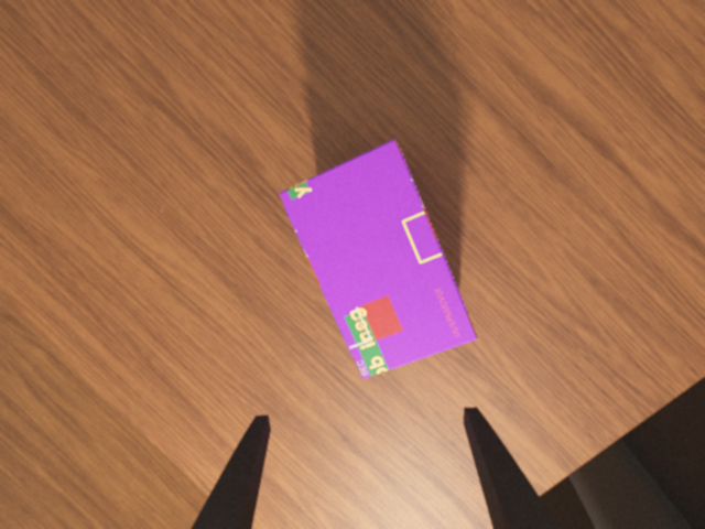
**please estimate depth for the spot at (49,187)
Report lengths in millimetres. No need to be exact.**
323 millimetres.

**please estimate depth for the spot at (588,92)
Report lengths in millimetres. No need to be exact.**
261 millimetres.

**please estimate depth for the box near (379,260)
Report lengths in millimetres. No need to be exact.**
206 millimetres.

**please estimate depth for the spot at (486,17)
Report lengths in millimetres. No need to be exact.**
261 millimetres.

